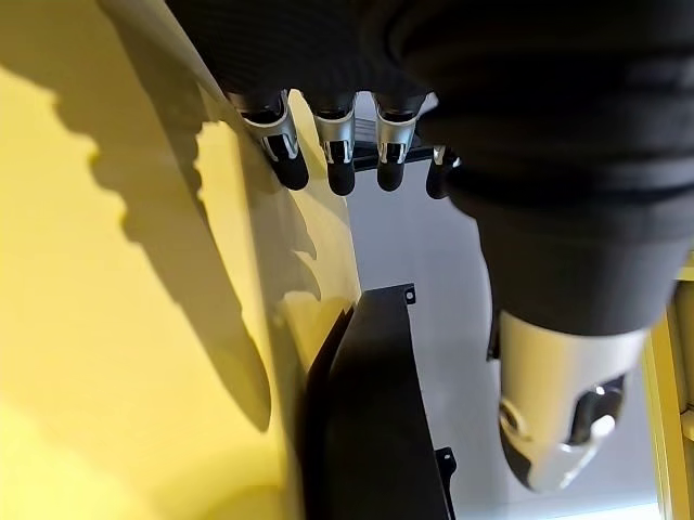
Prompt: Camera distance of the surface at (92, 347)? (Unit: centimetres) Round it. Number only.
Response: 5

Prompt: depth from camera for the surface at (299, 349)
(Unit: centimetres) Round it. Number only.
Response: 13

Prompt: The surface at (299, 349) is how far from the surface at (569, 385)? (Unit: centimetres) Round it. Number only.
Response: 9

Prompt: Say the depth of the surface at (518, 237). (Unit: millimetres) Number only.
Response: 55

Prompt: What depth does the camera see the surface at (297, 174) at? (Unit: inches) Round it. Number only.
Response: 6

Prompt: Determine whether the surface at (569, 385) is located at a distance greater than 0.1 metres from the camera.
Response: no

